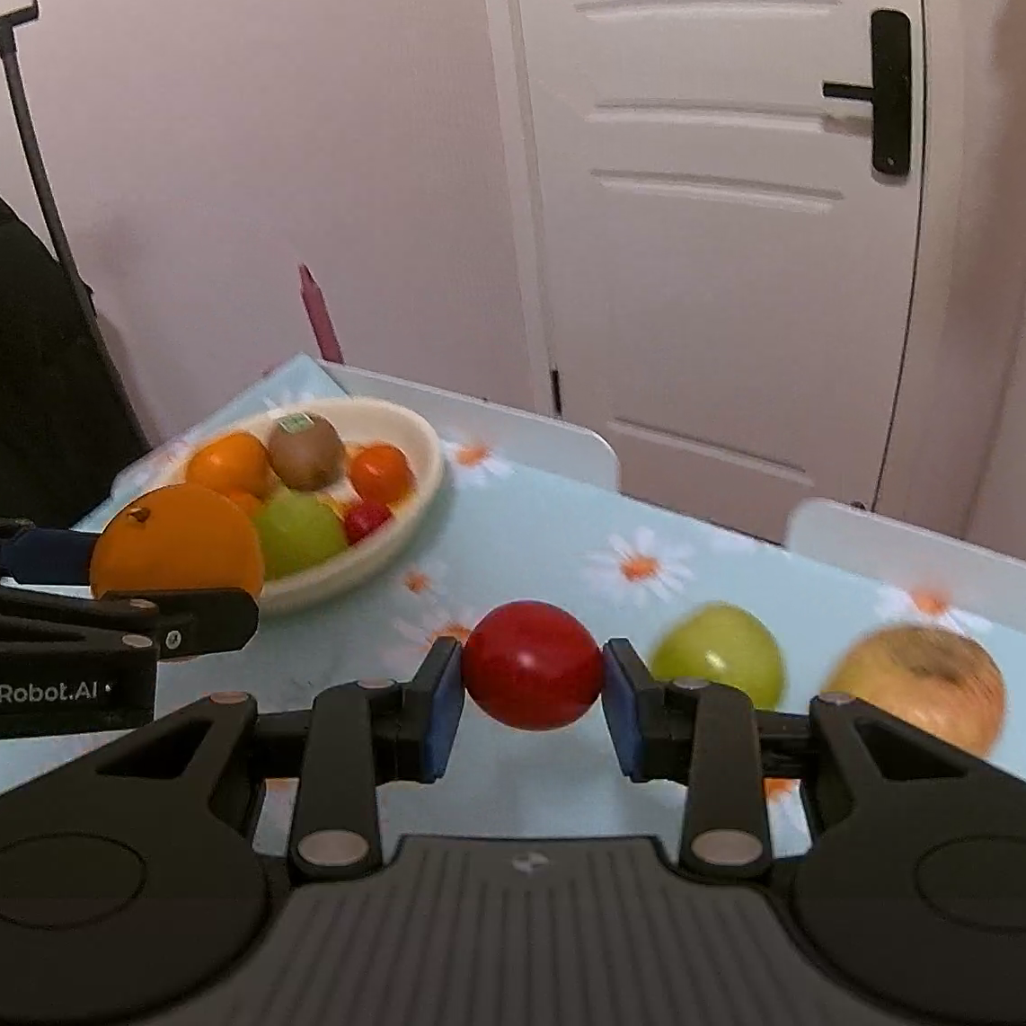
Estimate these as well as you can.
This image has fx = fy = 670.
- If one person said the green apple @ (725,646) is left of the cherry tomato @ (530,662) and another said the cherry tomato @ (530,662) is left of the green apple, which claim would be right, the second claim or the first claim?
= the second claim
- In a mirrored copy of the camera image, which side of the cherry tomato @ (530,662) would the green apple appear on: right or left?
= left
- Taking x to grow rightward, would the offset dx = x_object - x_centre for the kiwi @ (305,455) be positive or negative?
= negative
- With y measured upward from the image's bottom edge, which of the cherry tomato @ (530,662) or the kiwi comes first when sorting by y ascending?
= the cherry tomato
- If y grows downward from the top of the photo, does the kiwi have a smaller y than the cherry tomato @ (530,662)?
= yes
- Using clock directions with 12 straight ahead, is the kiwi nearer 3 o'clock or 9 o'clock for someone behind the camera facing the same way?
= 9 o'clock
